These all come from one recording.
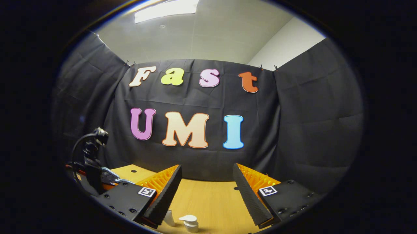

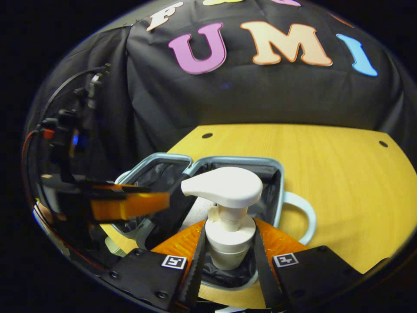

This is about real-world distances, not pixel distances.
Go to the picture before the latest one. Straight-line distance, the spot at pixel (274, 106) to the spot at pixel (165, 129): 104.5 cm.
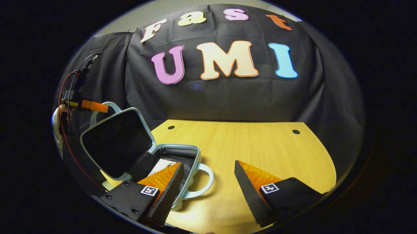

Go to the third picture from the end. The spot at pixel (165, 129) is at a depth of 79.3 cm.
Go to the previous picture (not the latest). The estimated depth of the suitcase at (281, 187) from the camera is 22.4 cm.
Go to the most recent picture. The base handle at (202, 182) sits 30.9 cm from the camera.
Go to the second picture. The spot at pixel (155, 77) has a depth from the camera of 64.2 cm.
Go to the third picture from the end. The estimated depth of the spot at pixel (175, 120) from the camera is 81.9 cm.
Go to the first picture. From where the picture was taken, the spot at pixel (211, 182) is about 73.5 cm away.
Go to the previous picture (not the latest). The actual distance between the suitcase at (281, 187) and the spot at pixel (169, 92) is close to 75.7 cm.
